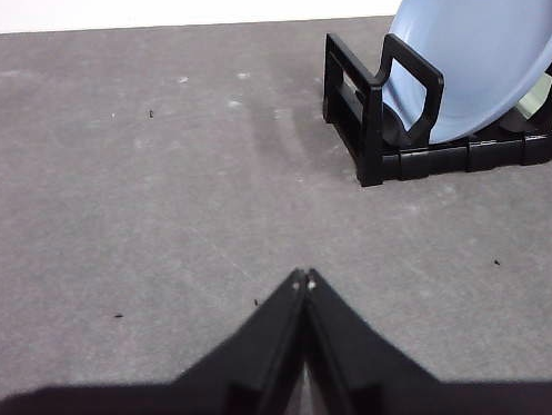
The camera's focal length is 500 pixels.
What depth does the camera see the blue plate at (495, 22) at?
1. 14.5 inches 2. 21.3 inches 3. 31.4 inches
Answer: 1. 14.5 inches
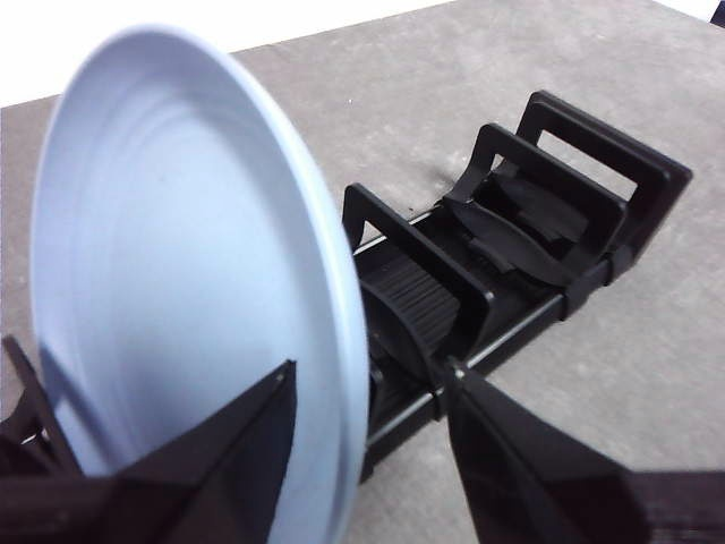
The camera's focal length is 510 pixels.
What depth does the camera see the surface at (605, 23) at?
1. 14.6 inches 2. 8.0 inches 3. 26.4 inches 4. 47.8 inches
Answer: 3. 26.4 inches
